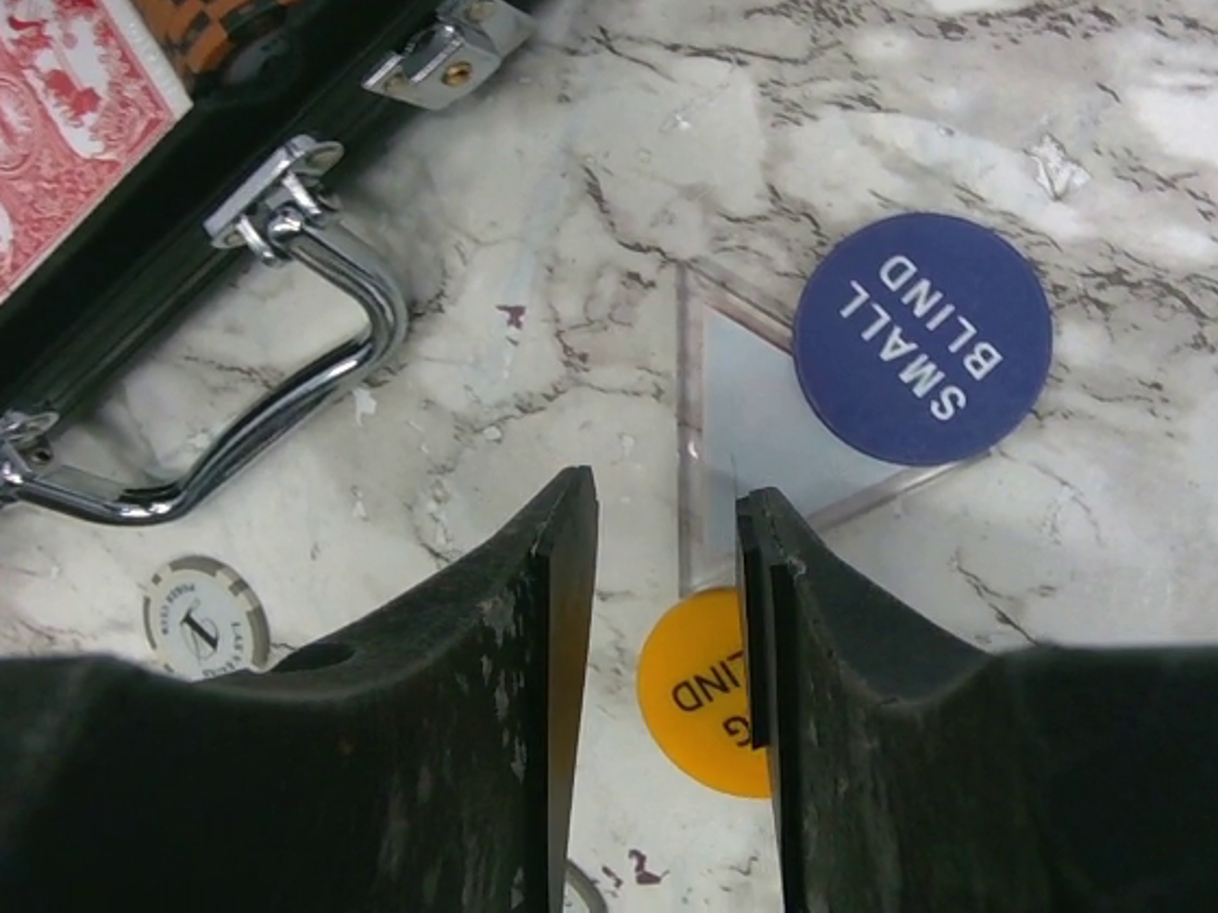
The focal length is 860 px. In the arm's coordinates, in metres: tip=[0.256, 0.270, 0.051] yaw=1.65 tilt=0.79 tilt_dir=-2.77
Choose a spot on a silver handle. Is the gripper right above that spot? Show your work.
Silver handle: pixel (277, 218)
Where the gripper would land: (722, 469)
Error right in the image ~ -0.079 m
Error up in the image ~ 0.053 m
Image right, in the arm's axes = (cos(yaw), sin(yaw)) = (cos(1.65), sin(1.65)) = (-0.079, 0.997)
Image up, in the arm's axes = (-sin(yaw), cos(yaw)) = (-0.997, -0.079)
Move = error right * image right + error up * image up = -0.079 * (-0.079, 0.997) + 0.053 * (-0.997, -0.079) = (-0.047, -0.083) m
New position = tip + move = (0.256, 0.270) + (-0.047, -0.083) = (0.209, 0.187) m
Length of the move = sqrt((-0.047)**2 + (-0.083)**2) = 0.095 m
Lined up (within 0.02 m)? 0.095 >= 0.02, so no
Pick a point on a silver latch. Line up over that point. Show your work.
Silver latch: pixel (475, 31)
Where the gripper would land: (722, 469)
Error right in the image ~ -0.036 m
Error up in the image ~ 0.085 m
Image right, in the arm's axes = (cos(yaw), sin(yaw)) = (cos(1.65), sin(1.65)) = (-0.079, 0.997)
Image up, in the arm's axes = (-sin(yaw), cos(yaw)) = (-0.997, -0.079)
Move = error right * image right + error up * image up = -0.036 * (-0.079, 0.997) + 0.085 * (-0.997, -0.079) = (-0.082, -0.043) m
New position = tip + move = (0.256, 0.270) + (-0.082, -0.043) = (0.174, 0.227) m
Length of the move = sqrt((-0.082)**2 + (-0.043)**2) = 0.093 m
Lined up already (within 0.02 m)? 0.093 >= 0.02, so no
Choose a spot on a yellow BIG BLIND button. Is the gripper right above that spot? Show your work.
Yellow BIG BLIND button: pixel (692, 696)
Where the gripper would land: (722, 469)
Error right in the image ~ -0.007 m
Error up in the image ~ -0.053 m
Image right, in the arm's axes = (cos(yaw), sin(yaw)) = (cos(1.65), sin(1.65)) = (-0.079, 0.997)
Image up, in the arm's axes = (-sin(yaw), cos(yaw)) = (-0.997, -0.079)
Move = error right * image right + error up * image up = -0.007 * (-0.079, 0.997) + (-0.053) * (-0.997, -0.079) = (0.053, -0.003) m
New position = tip + move = (0.256, 0.270) + (0.053, -0.003) = (0.309, 0.267) m
Length of the move = sqrt(0.053**2 + (-0.003)**2) = 0.053 m
Lined up (within 0.02 m)? 0.053 >= 0.02, so no
